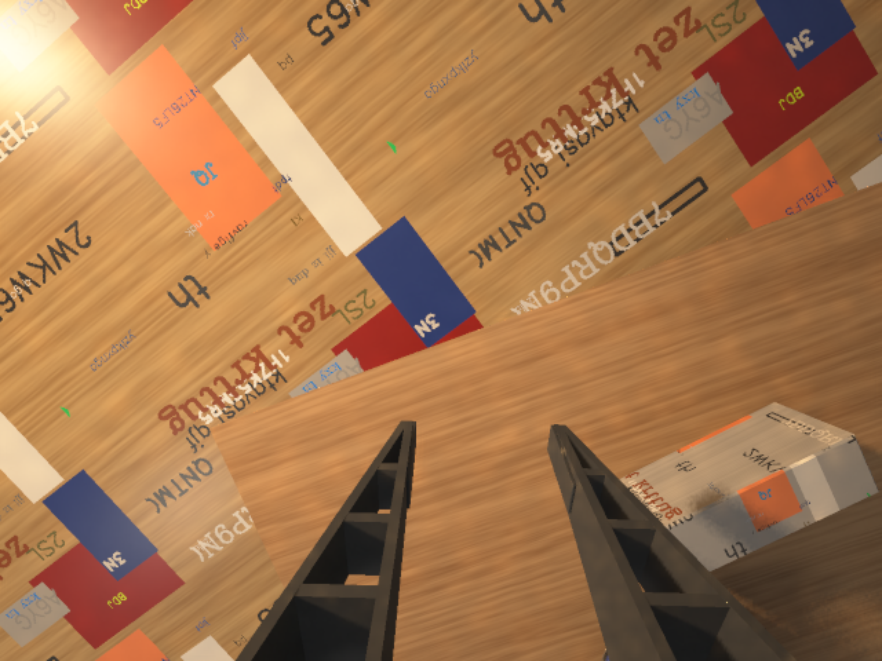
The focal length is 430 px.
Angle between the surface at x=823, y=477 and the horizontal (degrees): 0
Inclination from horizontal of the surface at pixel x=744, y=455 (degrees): 90
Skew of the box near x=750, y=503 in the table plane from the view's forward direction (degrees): 60
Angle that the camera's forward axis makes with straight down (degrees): 8
